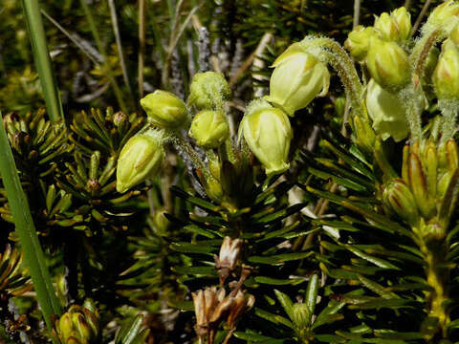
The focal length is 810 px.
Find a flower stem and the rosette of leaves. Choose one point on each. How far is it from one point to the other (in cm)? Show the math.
Flower stem: at (340, 67), depth ≈ 9.5 cm
Rosette of leaves: at (103, 131), depth ≈ 11.2 cm
Difference across the image ≈ 3.1 cm
Depth difference = 11.2 − 9.5 = 1.7 cm
Total distance = √(difference across the image² + depth difference²) = √(3.1² + 1.7²) = 3.5 cm
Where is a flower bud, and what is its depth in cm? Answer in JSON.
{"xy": [267, 135], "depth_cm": 9.0}
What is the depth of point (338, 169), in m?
0.099
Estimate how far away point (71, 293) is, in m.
0.113
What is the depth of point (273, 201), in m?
0.102
